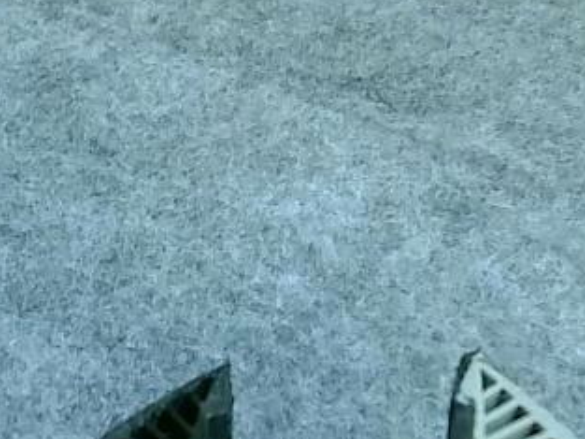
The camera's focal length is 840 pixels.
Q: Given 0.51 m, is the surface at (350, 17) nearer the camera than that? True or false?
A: true
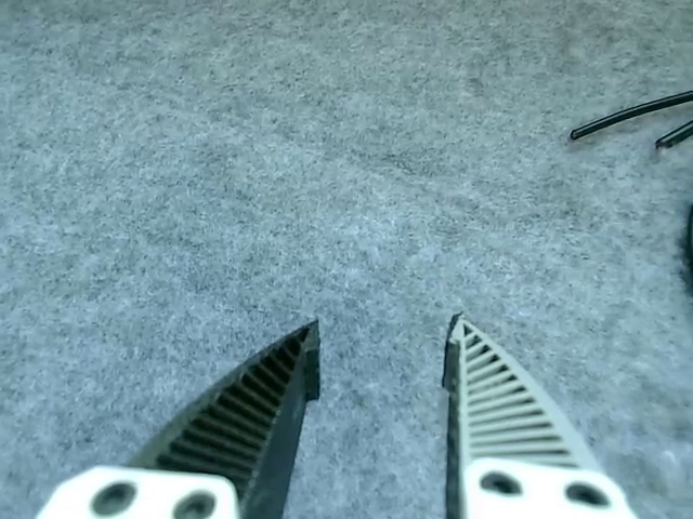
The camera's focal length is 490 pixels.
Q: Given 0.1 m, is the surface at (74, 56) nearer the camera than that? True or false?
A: false
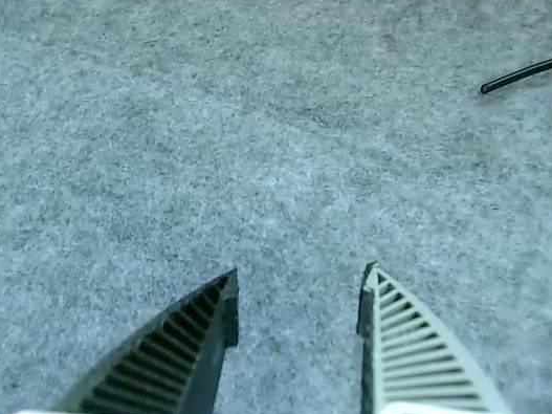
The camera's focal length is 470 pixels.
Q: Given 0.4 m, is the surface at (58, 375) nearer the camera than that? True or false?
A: true
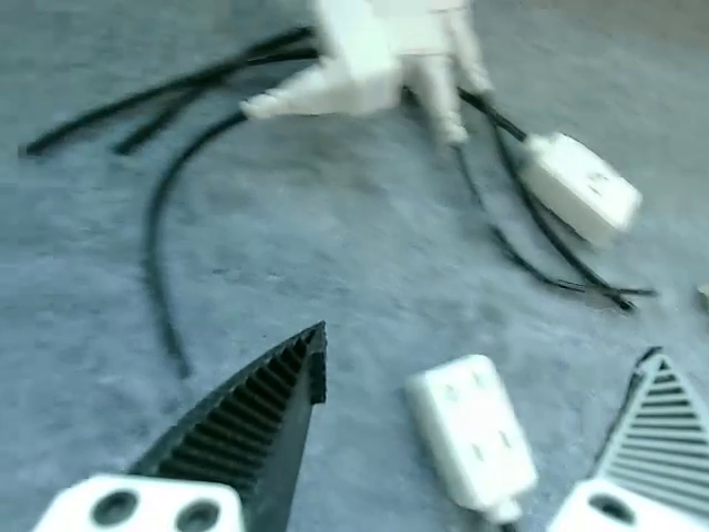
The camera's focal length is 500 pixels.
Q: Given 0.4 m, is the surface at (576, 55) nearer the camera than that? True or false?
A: true
